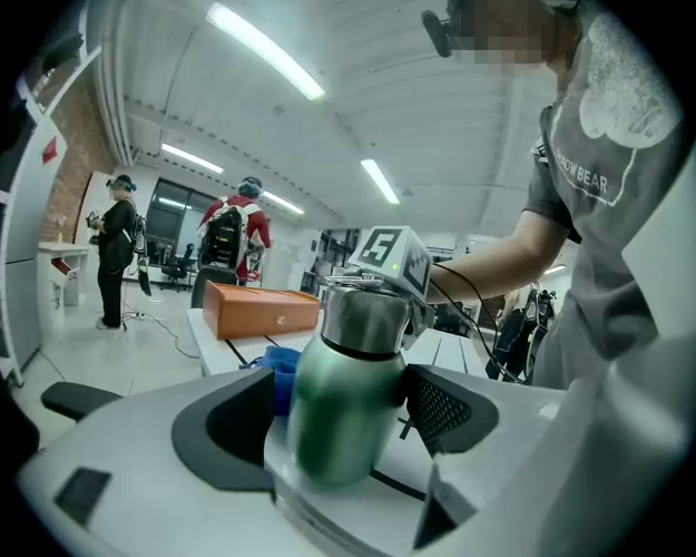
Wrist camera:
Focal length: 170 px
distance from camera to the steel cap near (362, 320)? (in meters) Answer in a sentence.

Along the camera's viewing axis, the steel cap near (362, 320) is 0.085m out.

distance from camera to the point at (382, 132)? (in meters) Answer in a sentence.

Along the camera's viewing axis, the point at (382, 132) is 1.783m out.

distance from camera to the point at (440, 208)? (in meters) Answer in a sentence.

Along the camera's viewing axis, the point at (440, 208) is 3.251m out.

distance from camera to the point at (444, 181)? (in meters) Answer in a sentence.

Along the camera's viewing axis, the point at (444, 181) is 2.397m out.

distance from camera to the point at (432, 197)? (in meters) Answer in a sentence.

Along the camera's viewing axis, the point at (432, 197) is 2.963m out.

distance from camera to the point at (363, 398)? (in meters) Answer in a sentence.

Along the camera's viewing axis, the point at (363, 398) is 0.080m out.

